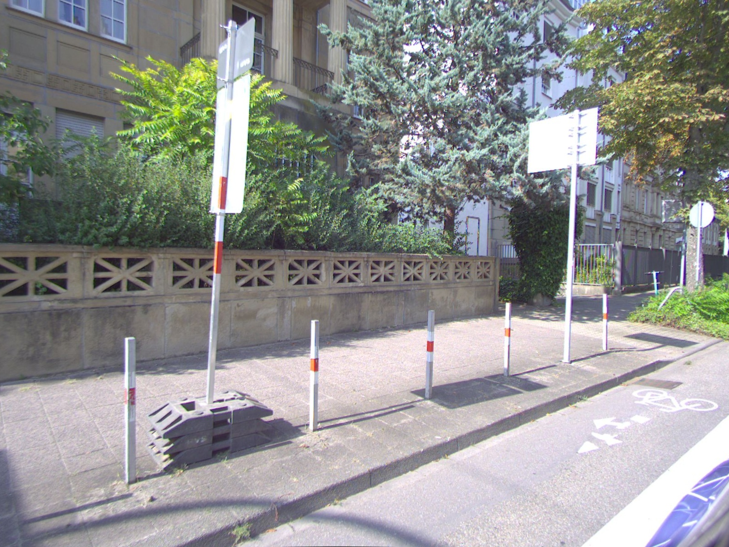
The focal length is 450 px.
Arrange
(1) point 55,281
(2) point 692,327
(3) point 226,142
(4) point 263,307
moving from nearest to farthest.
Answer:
(3) point 226,142 < (1) point 55,281 < (4) point 263,307 < (2) point 692,327

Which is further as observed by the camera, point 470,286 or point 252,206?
point 470,286

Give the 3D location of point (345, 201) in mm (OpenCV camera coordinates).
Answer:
(-390, -1362, 8912)

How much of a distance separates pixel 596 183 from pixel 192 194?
113 ft

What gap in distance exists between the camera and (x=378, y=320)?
8478 mm

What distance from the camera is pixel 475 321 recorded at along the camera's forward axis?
9.77m

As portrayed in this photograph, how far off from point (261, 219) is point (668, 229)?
5417 cm

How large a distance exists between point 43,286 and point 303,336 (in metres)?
3.57

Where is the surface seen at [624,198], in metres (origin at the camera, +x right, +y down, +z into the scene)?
(21.31, -5.93, 38.42)

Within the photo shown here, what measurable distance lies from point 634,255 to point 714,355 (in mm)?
14021

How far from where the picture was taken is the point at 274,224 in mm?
7933

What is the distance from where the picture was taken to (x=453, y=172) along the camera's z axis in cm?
876

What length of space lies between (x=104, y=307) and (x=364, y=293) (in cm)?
427

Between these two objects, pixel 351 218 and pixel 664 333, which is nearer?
pixel 351 218

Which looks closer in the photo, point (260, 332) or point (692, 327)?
point (260, 332)

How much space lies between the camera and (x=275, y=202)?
731cm

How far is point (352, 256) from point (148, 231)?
3.57 meters

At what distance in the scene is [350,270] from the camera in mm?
7939

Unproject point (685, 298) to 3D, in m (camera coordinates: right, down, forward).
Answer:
(7.71, 0.58, 11.34)

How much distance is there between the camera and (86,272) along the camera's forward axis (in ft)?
19.5

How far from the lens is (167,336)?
18.4ft

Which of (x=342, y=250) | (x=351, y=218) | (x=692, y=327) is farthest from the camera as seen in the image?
(x=692, y=327)

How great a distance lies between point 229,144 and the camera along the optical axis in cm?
323
